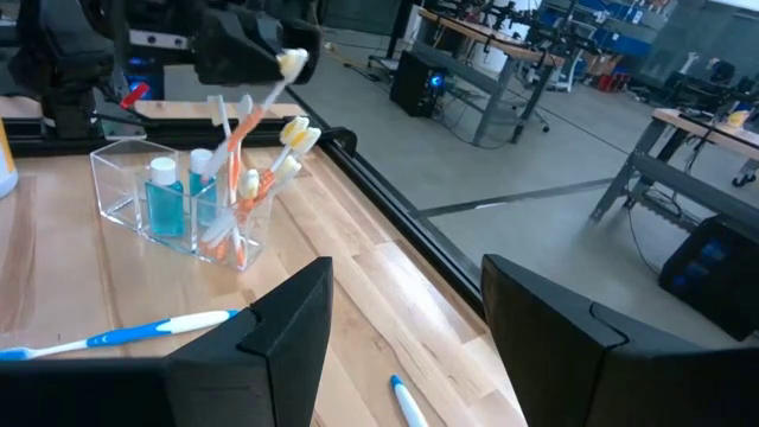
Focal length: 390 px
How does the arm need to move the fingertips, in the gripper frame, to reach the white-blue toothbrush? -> Left by 18.7 centimeters, then down by 16.0 centimeters, then forward by 18.6 centimeters
